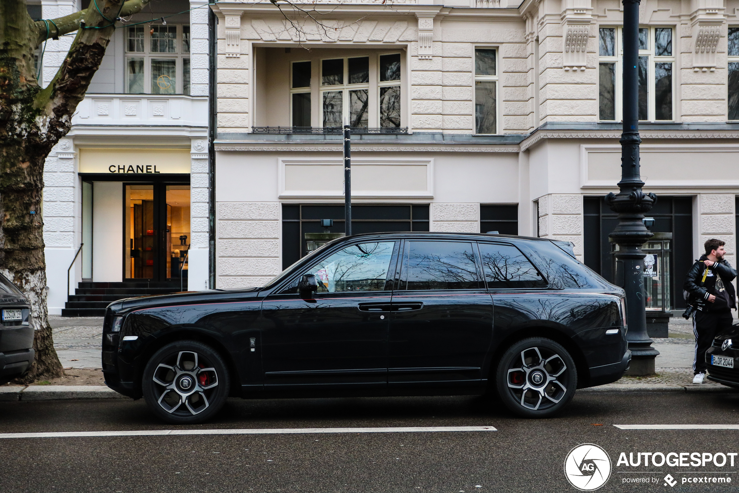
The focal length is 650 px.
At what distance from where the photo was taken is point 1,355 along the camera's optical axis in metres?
6.04

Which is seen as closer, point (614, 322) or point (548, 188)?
point (614, 322)

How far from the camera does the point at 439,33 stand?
17312mm

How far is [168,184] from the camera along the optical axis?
18406mm

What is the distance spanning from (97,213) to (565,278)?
15781 mm

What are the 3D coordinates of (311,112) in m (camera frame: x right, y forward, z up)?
(-1.65, 18.33, 3.77)

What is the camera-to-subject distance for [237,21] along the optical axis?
16984 millimetres

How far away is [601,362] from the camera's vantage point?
19.9ft

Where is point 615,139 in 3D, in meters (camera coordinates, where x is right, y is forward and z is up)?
(6.02, 15.91, 2.63)

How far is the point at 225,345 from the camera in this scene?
5.80 meters

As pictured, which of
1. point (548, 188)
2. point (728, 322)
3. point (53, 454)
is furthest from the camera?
point (548, 188)

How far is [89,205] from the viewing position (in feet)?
60.4

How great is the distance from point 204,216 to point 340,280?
39.6 ft

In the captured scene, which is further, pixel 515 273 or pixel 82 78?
pixel 82 78

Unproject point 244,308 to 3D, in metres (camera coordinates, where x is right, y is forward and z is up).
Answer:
(-1.12, 5.84, -0.56)

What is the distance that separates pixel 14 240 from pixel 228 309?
3567 millimetres

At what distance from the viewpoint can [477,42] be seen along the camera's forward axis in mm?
17500

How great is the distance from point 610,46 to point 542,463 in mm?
14141

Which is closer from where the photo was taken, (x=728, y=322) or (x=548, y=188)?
(x=728, y=322)

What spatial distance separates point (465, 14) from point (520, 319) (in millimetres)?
13343

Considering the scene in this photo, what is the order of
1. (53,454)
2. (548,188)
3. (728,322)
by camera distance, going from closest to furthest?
1. (53,454)
2. (728,322)
3. (548,188)

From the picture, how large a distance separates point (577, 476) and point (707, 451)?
1.26 meters

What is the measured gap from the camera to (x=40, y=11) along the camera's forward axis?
17969 millimetres
